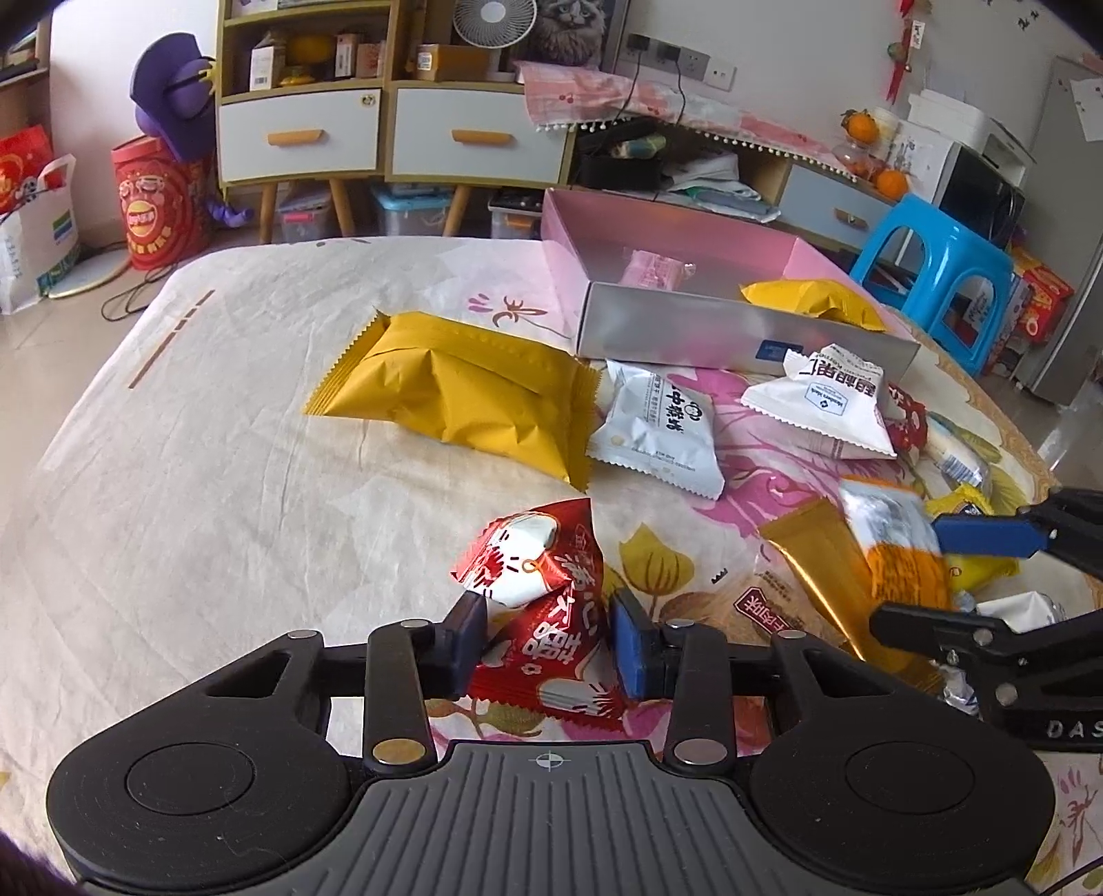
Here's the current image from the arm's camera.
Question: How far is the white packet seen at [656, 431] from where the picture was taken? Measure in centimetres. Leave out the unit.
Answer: 22.0

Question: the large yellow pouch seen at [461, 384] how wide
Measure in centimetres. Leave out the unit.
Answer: 4.9

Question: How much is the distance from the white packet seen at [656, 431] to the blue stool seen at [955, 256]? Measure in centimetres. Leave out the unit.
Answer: 111.9

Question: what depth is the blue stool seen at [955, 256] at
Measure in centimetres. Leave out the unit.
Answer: 79.1

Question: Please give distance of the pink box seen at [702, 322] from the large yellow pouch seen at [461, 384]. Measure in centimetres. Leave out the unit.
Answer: 14.7

